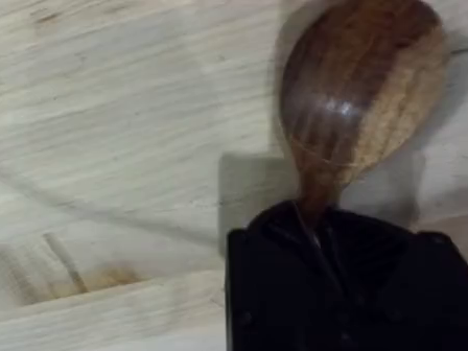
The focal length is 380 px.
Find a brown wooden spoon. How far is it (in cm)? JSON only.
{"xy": [365, 74], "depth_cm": 16.8}
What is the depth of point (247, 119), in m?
0.186
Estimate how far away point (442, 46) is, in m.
0.166
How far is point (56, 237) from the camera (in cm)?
21.4
